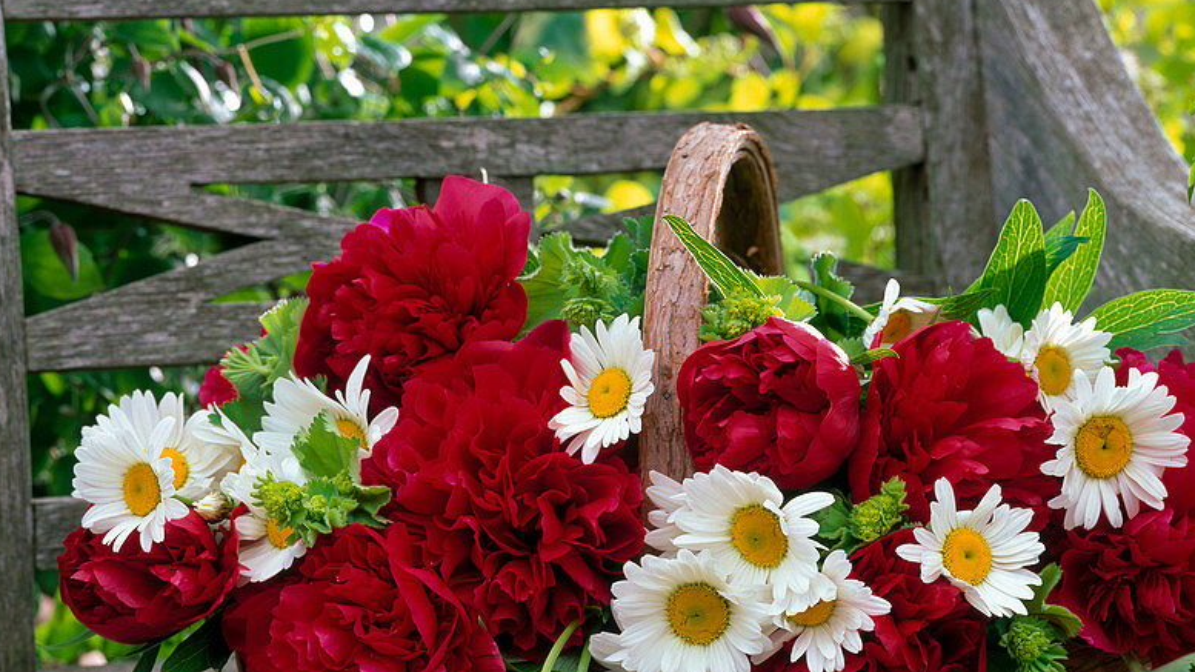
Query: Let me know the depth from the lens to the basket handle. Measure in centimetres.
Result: 98.5 centimetres.
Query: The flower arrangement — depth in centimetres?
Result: 92.7 centimetres.
